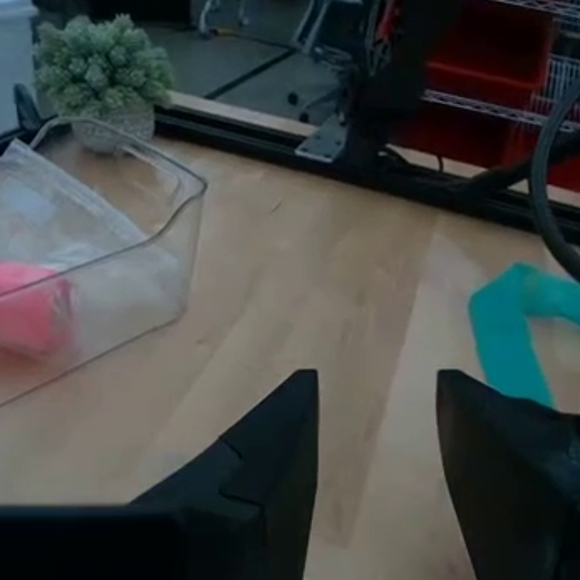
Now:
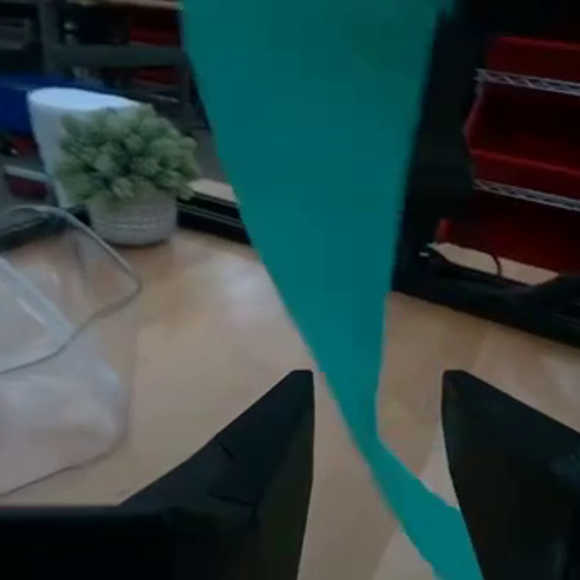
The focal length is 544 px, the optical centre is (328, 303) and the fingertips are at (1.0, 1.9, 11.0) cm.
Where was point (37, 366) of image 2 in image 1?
[127, 252]
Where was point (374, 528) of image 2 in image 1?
[378, 364]
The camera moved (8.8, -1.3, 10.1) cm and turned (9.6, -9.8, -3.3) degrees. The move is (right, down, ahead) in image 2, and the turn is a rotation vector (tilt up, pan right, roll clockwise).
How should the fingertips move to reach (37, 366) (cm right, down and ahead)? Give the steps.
Same point in image 1: (127, 252)
Lens distortion: small
Without the rotation = (127, 252) rotated by (-9.6, 9.8, 3.3) degrees = (228, 335)
Disparity in x = 228 - 37 = 191 px
Pixels from centre = 228 - 328 = -100 px
Depth = (focal length * move right - pixels from centre * move ahead) / disparity = (544 * 8.8 - (-100) * 10.1) / 191 = (4787.2 - (-1010)) / 191 = 5797.2 / 191 = 30.4 cm
Right of the camera = (x - centre x) * depth / focal length = (37 - 328) * 30.4 / 544 = -16.3 cm
Down from the camera = (y - centre y) * depth / focal length = (366 - 303) * 30.4 / 544 = 3.5 cm
Offset = (right, down, depth) - fingertips = (-16.3, 3.5, 30.4) - (1.0, 1.9, 11.0) = (-17.3, 1.6, 19.4) cm
Between the fingers? no
